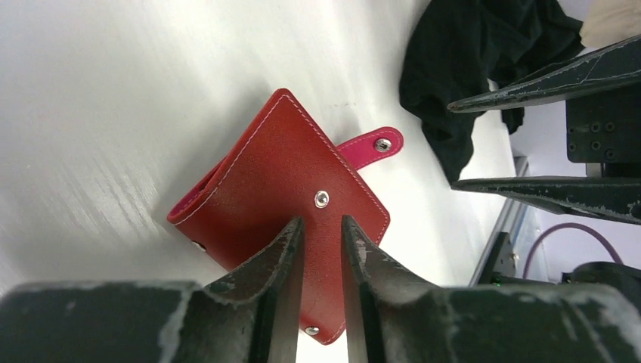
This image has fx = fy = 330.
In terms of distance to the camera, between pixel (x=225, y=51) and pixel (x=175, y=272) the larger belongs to pixel (x=225, y=51).
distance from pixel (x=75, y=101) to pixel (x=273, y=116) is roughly 0.069m
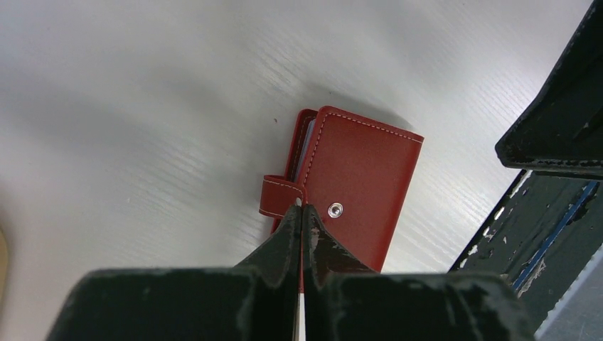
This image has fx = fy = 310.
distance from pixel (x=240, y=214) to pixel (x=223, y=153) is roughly 0.038m
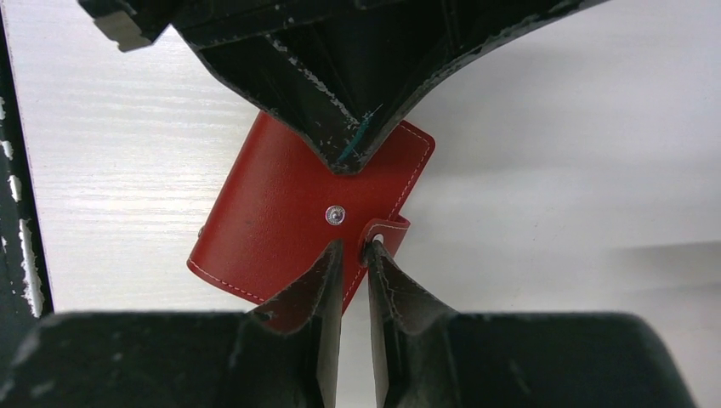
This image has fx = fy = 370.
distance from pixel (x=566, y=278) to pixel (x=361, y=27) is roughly 0.197m
